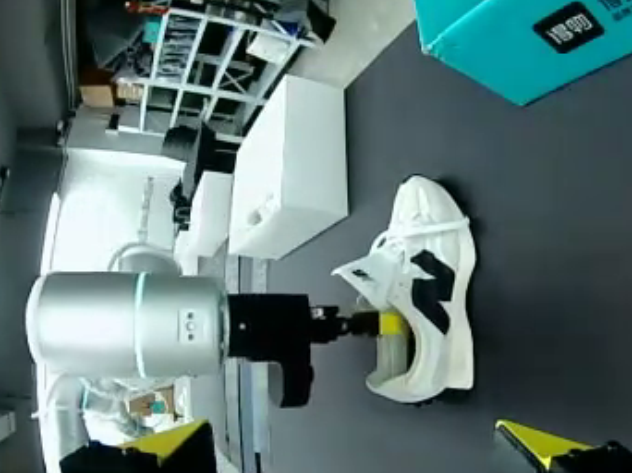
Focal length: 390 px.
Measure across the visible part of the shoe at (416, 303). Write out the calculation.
True span: about 23.7 cm
Opposite edges: (391, 213), (441, 393)
Span in pixels = sqrt((441 - 391)^2 + (393 - 213)^2) = 187 px
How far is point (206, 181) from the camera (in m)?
1.67
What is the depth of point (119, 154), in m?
4.19
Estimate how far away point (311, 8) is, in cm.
274.2
